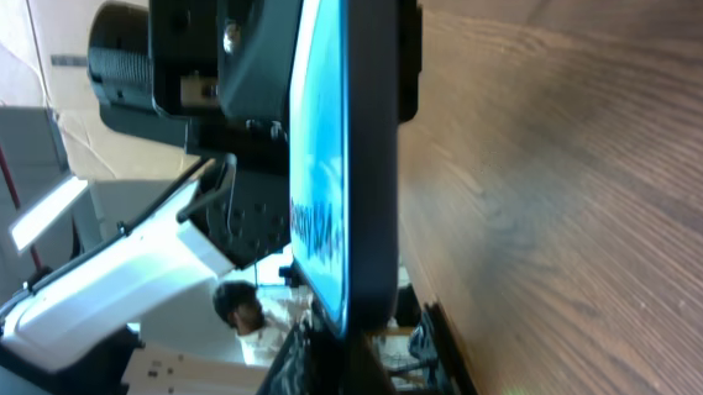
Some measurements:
### Let me know the depth of the point at (445,227). (in cm) Number only.
50.3

### Find out if the point at (96,303) is farther than 20 centimetres from the camera
Write 1 for yes and 0 for no.
1

### For my depth test, please say which of the point at (38,357) and the point at (234,83) is the farther object.
point at (38,357)

### How far off is the point at (1,0) from whoever took this picture (cm)? Number only.
64.4

